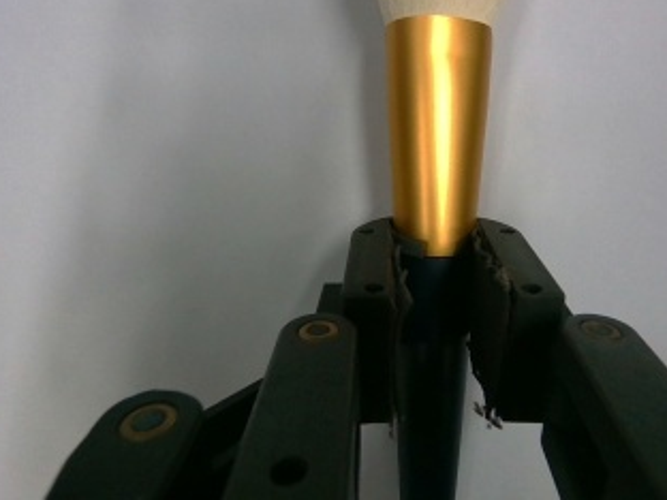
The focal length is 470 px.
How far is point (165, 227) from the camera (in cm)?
11.4
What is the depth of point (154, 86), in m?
0.111
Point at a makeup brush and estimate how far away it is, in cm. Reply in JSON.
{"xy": [437, 18], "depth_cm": 7.5}
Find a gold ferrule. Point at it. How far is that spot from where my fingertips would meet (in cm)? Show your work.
Where the fingertips would meet: pixel (428, 274), depth ≈ 11.4 cm
Gold ferrule: pixel (437, 45), depth ≈ 7.6 cm
Forward = object depth - fingertip depth = 7.6 - 11.4 = -3.8 cm
Right of the fingertips ≈ -0.2 cm
Down from the fingertips ≈ -4.0 cm
Distance = √(forward² + right² + down²) = √((-3.8)² + (-0.2)² + (-4.0)²) = 5.5 cm
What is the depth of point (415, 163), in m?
0.081
